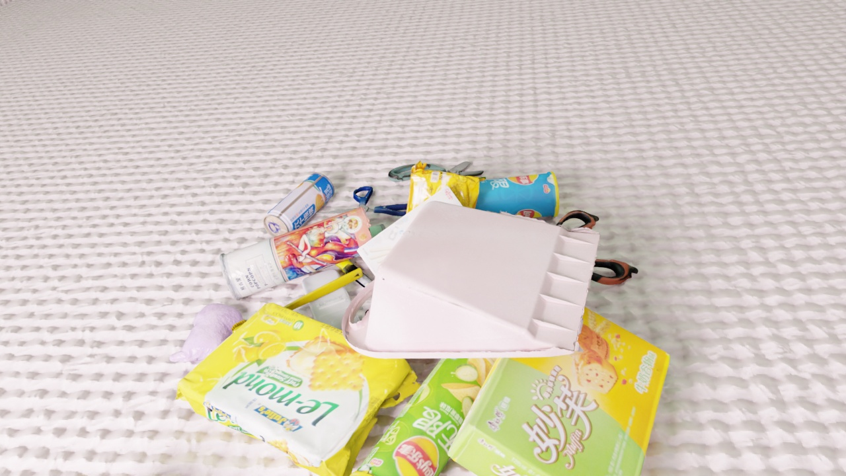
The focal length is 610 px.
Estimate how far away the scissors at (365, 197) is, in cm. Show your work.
Edges: (354, 190), (403, 215)
Physical size across the view ≈ 9.1 cm
Size in pixels = √((403 − 354)² + (215 − 190)²) = 55 px
Distance = focal length × physical size / size in pixels = 610 × 9.1 / 55 = 100.9 cm
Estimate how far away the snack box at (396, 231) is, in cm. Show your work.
Edges: (364, 262), (452, 191)
Physical size across the view ≈ 15.8 cm
Size in pixels = √((452 − 364)² + (262 − 191)²) = 113 px
Distance = focal length × physical size / size in pixels = 610 × 15.8 / 113 = 85.3 cm
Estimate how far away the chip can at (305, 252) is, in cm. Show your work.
Edges: (224, 276), (370, 225)
Physical size across the view ≈ 22.3 cm
Size in pixels = √((370 − 224)² + (276 − 225)²) = 155 px
Distance = focal length × physical size / size in pixels = 610 × 22.3 / 155 = 87.8 cm
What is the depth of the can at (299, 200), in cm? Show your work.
Edges: (269, 233), (328, 179)
Physical size across the view ≈ 13.4 cm
Size in pixels = √((328 − 269)² + (233 − 179)²) = 80 px
Distance = focal length × physical size / size in pixels = 610 × 13.4 / 80 = 102.2 cm
